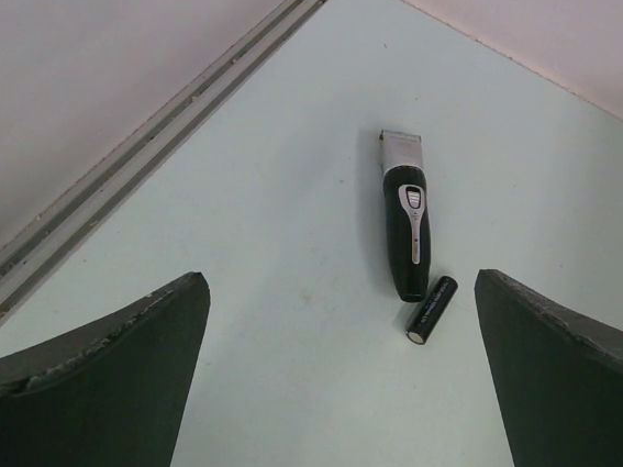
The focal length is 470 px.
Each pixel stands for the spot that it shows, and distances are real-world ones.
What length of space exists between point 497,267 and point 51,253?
1.277ft

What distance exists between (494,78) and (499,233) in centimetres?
24.7

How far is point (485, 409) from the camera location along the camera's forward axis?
1.217ft

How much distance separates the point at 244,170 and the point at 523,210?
294 mm

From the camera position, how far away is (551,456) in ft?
0.31

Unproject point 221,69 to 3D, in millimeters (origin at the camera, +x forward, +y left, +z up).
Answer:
(550, 103, 189)

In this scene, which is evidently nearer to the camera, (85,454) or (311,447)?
(85,454)

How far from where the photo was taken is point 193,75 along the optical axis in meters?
0.54

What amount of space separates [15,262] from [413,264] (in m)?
0.32

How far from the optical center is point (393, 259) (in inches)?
15.70

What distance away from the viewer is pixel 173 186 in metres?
0.42

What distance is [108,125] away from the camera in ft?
1.47

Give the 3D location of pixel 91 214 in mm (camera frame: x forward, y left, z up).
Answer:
(408, 183, 16)

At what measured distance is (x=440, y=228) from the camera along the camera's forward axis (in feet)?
1.49

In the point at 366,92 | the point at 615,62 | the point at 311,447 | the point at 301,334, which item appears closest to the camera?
the point at 311,447

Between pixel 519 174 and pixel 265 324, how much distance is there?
33.6 cm

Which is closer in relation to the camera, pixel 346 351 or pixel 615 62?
pixel 346 351

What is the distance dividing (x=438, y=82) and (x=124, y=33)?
1.169ft

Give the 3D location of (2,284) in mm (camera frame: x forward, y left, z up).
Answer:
(378, 236, -39)

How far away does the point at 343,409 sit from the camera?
35.0 cm

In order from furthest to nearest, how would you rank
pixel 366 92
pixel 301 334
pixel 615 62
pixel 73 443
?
pixel 615 62 → pixel 366 92 → pixel 301 334 → pixel 73 443

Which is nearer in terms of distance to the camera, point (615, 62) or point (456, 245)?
point (456, 245)

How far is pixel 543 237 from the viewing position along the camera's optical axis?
0.48 meters
